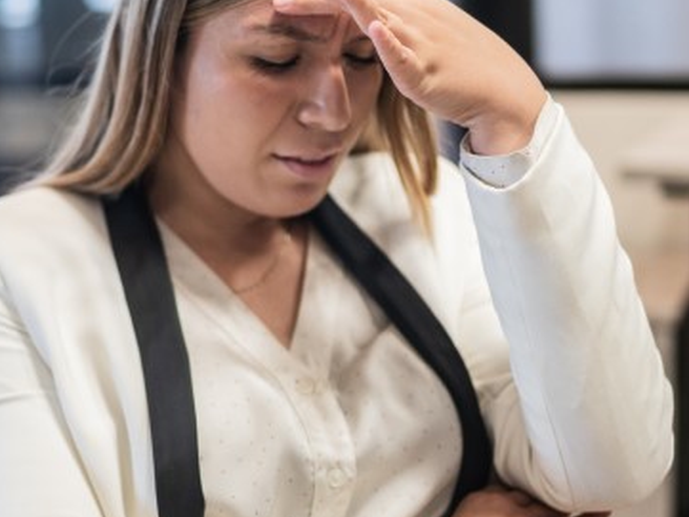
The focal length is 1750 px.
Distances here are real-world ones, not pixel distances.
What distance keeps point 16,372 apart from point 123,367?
84 mm

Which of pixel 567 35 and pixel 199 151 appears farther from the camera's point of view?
pixel 567 35

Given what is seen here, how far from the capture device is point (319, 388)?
1428 millimetres

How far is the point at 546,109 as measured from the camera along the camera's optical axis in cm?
128

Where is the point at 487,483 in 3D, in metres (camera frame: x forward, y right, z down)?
(1.47, 0.12, 0.19)

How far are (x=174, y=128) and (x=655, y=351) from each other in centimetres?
44

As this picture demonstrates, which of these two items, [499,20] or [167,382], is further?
[499,20]

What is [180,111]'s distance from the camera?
1.47 m

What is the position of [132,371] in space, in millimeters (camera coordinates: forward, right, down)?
(1363, -166, 88)

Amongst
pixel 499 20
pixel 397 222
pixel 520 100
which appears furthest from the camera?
pixel 499 20

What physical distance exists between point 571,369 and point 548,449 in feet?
0.27

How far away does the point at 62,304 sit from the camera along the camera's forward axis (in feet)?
4.51

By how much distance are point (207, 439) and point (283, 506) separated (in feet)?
0.27

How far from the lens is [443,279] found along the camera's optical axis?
1508 millimetres

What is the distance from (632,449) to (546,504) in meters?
0.11

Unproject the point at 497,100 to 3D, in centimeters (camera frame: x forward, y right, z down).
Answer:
(126, 11, -11)

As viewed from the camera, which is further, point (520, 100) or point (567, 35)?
point (567, 35)

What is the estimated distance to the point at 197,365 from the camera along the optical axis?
4.61ft

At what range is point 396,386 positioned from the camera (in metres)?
1.44

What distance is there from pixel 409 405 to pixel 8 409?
1.08 feet

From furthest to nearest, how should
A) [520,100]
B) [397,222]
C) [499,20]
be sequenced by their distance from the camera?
[499,20], [397,222], [520,100]

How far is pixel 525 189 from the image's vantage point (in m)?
1.25

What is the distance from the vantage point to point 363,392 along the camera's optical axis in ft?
4.72
